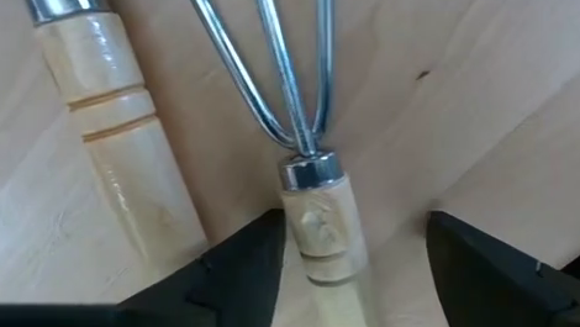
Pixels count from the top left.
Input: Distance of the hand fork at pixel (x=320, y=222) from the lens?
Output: Around 9.4cm.
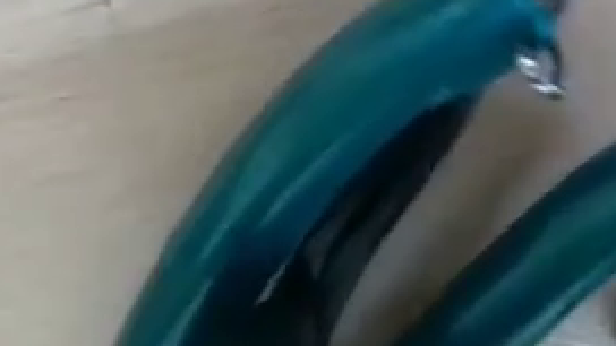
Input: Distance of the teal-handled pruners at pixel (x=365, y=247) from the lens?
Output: Around 9.7cm.
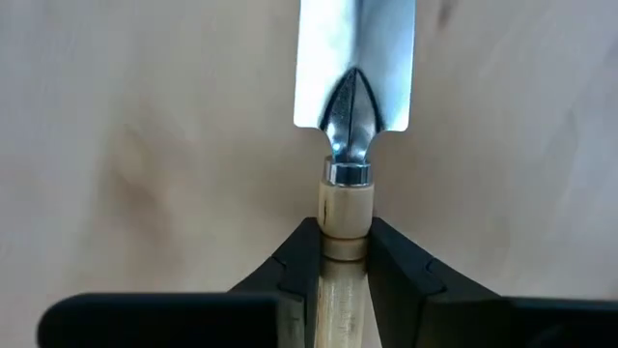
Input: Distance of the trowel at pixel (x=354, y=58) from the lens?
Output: Around 8.9cm.
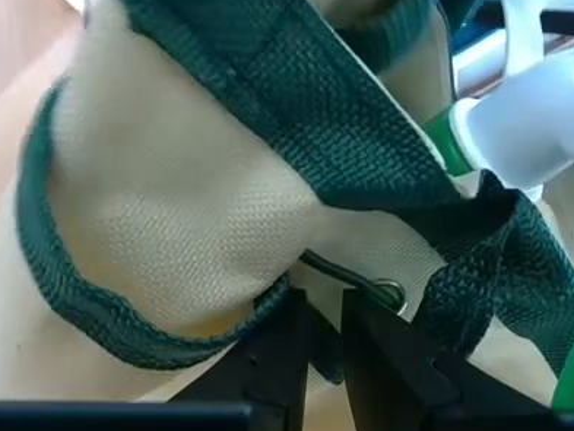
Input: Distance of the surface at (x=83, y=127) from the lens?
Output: Around 7.8cm.
